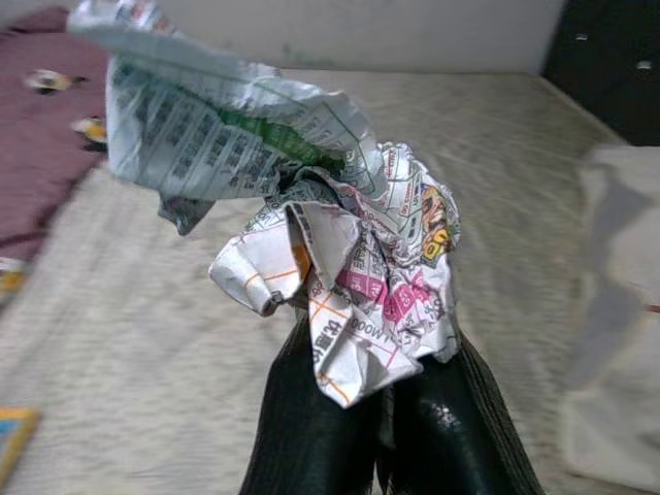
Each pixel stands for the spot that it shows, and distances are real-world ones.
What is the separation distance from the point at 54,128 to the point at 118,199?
0.30 m

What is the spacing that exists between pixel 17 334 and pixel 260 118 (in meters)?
0.64

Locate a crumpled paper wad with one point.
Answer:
[321, 237]

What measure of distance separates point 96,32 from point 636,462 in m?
0.57

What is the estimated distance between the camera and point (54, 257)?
659 millimetres

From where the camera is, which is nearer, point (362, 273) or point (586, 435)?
point (362, 273)

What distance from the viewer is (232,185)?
0.07 metres

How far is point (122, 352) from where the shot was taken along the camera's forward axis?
53.1 centimetres

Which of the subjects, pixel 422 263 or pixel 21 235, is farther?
pixel 21 235

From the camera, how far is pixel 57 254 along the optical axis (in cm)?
66.5

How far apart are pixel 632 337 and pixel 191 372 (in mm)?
508

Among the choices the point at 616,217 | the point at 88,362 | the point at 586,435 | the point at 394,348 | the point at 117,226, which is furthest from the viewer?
the point at 117,226

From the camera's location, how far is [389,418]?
68 mm

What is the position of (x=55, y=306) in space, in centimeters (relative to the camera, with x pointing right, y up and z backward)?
(-38.5, -8.5, -58.4)

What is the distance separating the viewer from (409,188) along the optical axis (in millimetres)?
89

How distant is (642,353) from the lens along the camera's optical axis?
44.3 centimetres

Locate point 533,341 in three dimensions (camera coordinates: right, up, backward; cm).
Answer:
(27.6, -13.0, -56.6)

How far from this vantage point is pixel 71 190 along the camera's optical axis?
0.79 meters
